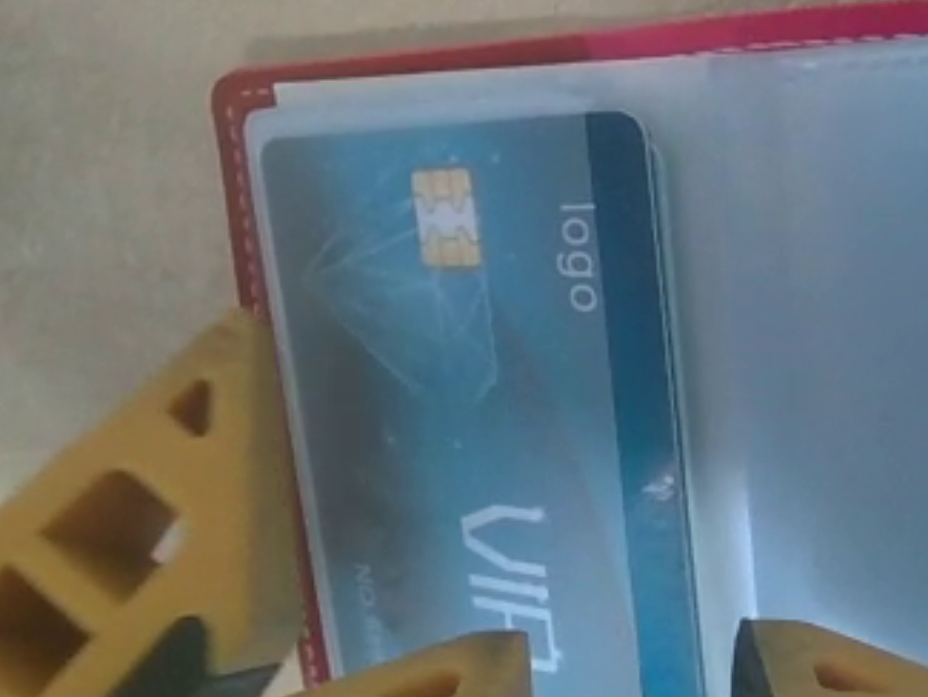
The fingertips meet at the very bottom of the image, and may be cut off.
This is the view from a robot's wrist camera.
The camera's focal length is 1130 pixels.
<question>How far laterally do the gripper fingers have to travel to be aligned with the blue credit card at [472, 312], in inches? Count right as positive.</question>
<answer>-0.8</answer>
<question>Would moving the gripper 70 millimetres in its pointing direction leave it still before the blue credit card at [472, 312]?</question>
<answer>No</answer>
